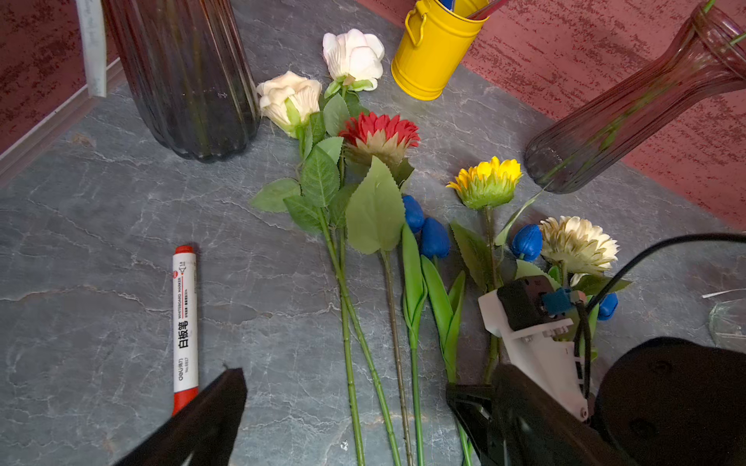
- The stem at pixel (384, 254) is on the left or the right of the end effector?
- right
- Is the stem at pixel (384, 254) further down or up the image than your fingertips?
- up
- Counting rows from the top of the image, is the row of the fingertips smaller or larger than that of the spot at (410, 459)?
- smaller
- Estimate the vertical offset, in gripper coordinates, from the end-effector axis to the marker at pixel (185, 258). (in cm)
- down 3.0 centimeters
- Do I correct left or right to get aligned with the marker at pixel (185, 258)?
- left
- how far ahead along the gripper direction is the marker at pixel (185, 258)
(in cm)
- about 12.5 centimeters
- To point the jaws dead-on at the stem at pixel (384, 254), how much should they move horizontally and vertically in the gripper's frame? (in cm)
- right 1.7 centimeters, then down 6.6 centimeters
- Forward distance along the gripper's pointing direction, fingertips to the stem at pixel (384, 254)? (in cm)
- about 18.8 centimeters
